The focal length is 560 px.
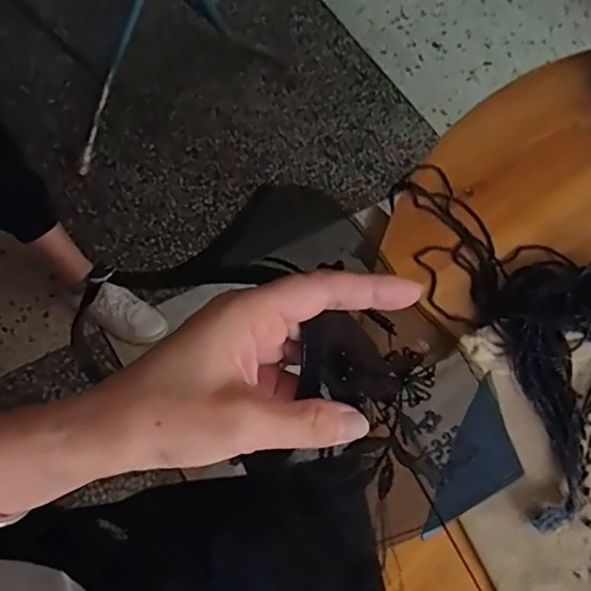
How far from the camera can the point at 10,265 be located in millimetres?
1234

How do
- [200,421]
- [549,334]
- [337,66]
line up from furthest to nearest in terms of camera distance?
[337,66] > [549,334] > [200,421]

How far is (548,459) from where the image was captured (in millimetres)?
402

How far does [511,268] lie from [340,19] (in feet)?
5.004

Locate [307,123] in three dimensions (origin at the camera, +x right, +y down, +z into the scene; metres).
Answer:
(0.026, -0.449, 1.577)

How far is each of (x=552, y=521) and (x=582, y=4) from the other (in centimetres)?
205.4

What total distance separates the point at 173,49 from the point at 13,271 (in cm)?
78.0

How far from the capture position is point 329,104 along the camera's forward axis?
1616 millimetres

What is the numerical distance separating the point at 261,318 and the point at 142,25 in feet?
5.319

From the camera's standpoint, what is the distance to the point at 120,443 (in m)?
0.212

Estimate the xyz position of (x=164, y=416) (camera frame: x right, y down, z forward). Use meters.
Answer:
(-0.050, 0.047, 0.208)

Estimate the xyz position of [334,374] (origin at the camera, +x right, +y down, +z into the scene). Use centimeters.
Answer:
(1.7, 3.5, 24.4)

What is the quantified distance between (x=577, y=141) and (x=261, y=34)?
131.2 centimetres

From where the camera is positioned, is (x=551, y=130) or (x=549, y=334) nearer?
(x=549, y=334)

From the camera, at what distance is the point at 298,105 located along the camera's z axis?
5.274 ft

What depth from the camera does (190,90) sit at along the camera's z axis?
1600mm

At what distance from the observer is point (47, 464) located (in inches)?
8.69

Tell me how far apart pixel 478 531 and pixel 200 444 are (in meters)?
0.244

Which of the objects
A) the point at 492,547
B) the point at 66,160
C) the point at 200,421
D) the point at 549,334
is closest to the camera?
the point at 200,421

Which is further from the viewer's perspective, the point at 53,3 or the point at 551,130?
the point at 53,3

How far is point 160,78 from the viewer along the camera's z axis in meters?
1.598

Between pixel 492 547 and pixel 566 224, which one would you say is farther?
pixel 566 224

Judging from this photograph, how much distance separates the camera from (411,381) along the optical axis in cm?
23.9
